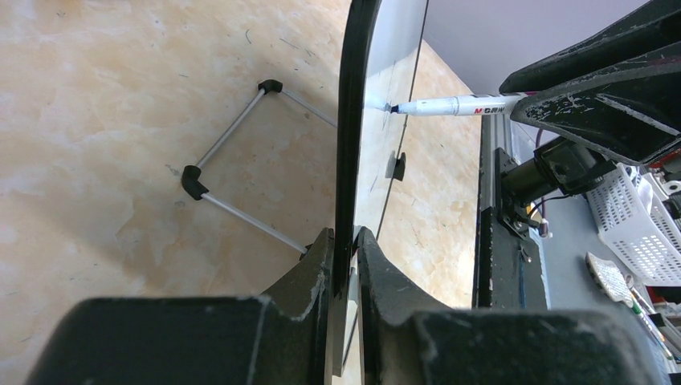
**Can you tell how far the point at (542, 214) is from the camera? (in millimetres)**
around 608 millimetres

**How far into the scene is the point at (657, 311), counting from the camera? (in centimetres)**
around 75.3 centimetres

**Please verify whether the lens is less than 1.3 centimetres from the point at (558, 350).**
no

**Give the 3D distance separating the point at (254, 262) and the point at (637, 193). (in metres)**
around 0.895 metres

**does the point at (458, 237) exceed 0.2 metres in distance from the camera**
yes

